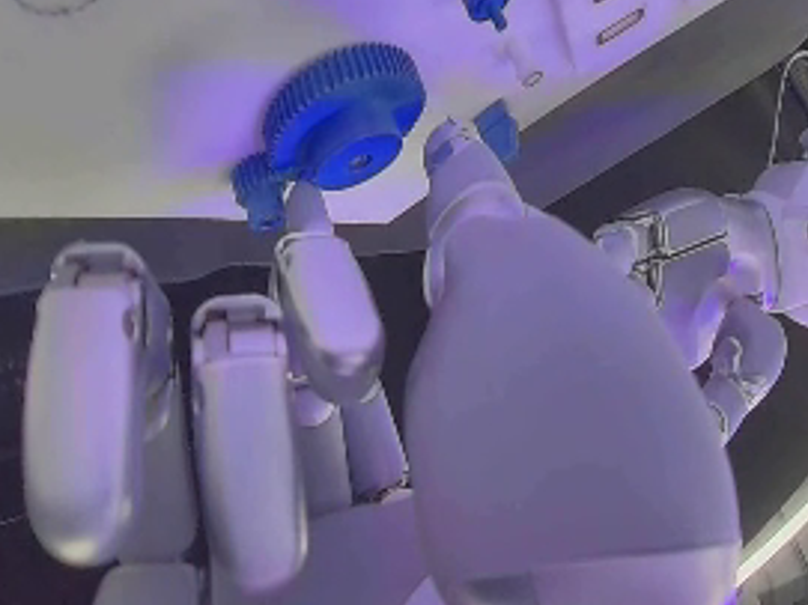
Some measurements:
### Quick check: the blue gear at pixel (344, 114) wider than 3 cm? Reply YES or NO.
YES

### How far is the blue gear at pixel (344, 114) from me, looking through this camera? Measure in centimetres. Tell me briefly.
The estimated depth of the blue gear at pixel (344, 114) from the camera is 12.6 cm.

